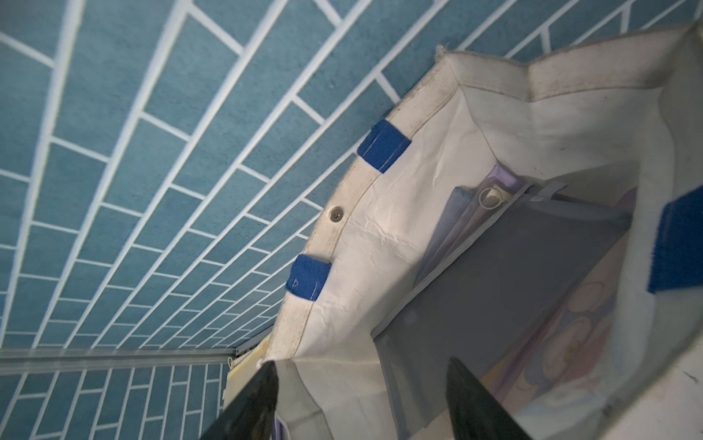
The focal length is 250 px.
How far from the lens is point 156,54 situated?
0.169 metres

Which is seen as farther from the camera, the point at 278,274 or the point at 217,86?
the point at 278,274

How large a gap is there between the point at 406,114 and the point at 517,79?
0.080 meters

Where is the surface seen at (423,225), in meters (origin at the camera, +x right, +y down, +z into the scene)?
(0.085, -0.001, 0.297)

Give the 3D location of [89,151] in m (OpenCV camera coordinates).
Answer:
(-0.224, -0.060, 0.209)

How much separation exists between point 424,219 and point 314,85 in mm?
178

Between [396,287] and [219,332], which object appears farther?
[219,332]

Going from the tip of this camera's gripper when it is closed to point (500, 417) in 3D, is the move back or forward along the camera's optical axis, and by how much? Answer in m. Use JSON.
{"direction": "back", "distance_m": 0.030}

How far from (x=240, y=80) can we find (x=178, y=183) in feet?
0.417

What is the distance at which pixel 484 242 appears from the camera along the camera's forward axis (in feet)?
0.876

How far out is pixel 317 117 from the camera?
22.9 cm

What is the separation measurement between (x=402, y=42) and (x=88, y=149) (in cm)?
27.3

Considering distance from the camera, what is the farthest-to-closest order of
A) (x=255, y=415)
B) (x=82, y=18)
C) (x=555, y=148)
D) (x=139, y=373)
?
(x=139, y=373), (x=555, y=148), (x=82, y=18), (x=255, y=415)

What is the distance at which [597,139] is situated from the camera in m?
0.172

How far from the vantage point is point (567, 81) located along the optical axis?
14.5 centimetres

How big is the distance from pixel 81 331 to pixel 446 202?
65.7 centimetres

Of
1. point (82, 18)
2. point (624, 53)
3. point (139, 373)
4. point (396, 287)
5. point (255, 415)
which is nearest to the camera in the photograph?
point (255, 415)

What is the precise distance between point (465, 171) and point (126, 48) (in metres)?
0.300

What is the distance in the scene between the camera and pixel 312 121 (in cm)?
23.1

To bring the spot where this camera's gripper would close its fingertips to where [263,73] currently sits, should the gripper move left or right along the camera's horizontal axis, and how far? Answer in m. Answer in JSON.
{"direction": "left", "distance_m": 0.071}

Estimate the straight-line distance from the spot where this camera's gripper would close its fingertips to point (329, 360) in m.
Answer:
0.176

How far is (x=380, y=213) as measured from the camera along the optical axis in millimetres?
264

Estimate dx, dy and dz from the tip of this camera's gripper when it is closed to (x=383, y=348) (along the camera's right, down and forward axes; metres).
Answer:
(0.032, 0.076, 0.181)

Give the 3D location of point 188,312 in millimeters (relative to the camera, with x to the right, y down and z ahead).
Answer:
(-325, 156, 484)

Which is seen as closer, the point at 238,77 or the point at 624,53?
the point at 624,53

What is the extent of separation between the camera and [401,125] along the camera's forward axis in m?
0.216

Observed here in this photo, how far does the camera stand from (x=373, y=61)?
0.664 ft
